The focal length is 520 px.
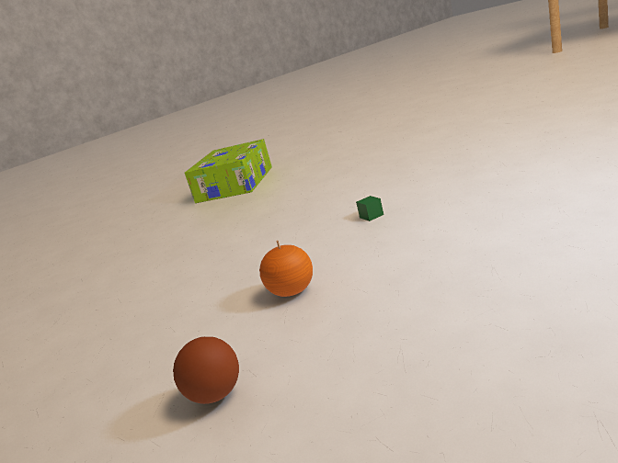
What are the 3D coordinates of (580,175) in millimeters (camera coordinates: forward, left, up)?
(712, -366, 77)

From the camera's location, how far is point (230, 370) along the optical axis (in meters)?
0.43

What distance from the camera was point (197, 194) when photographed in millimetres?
1078

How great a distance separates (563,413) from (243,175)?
79.2cm

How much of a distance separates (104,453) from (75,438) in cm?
4.5

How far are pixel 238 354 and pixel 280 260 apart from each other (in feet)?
0.37

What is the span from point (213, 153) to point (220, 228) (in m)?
0.34

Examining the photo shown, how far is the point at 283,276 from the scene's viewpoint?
56.6 centimetres

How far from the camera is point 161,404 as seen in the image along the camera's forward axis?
0.47 metres

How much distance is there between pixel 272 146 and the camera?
144.6cm

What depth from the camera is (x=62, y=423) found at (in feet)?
1.56

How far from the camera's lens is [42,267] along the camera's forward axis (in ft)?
3.09

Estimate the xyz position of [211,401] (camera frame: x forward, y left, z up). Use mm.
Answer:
(434, 83, -144)

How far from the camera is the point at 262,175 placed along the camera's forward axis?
113.7 centimetres

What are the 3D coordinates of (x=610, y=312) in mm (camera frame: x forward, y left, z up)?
(433, -246, -67)

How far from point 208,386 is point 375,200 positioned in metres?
0.41

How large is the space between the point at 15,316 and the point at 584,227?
2.522ft

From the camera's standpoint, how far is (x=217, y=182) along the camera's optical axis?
105.9 centimetres
